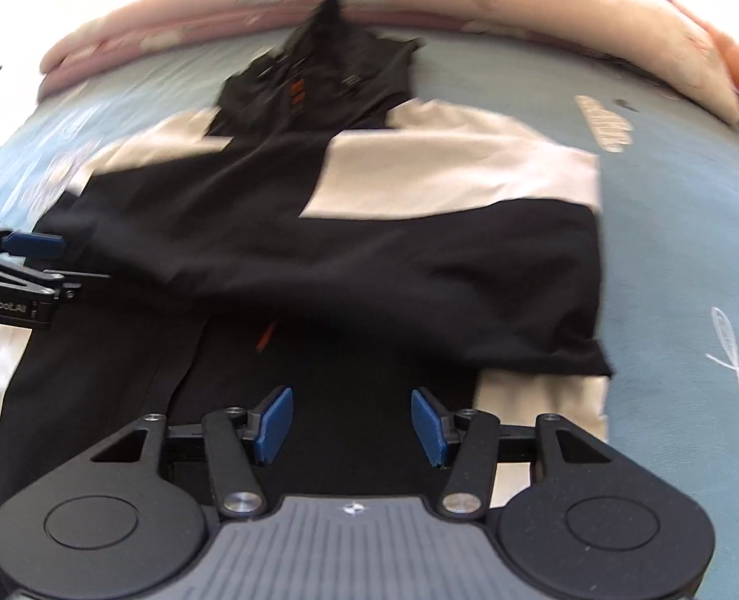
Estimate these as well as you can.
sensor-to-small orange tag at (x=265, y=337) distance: 22 cm.
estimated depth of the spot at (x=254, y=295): 22 cm.
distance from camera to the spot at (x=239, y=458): 7 cm.
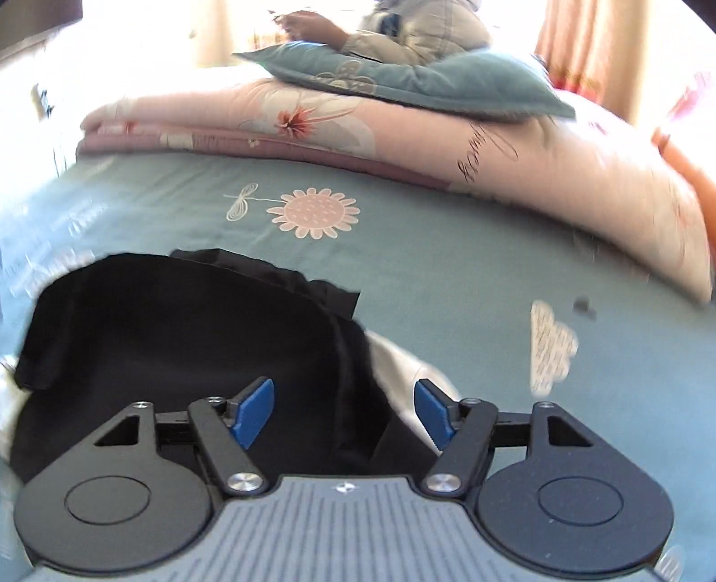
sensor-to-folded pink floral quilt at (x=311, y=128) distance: 58 cm.
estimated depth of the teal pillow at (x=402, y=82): 54 cm.
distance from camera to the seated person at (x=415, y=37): 59 cm.
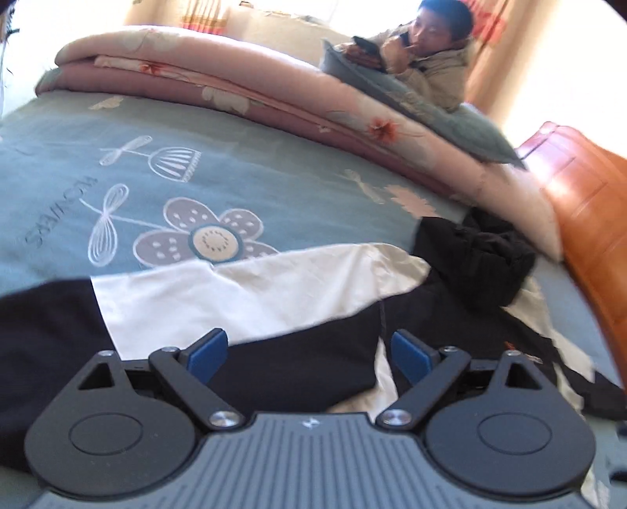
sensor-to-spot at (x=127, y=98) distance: 54 cm.
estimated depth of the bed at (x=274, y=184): 46 cm.
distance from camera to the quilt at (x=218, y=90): 60 cm.
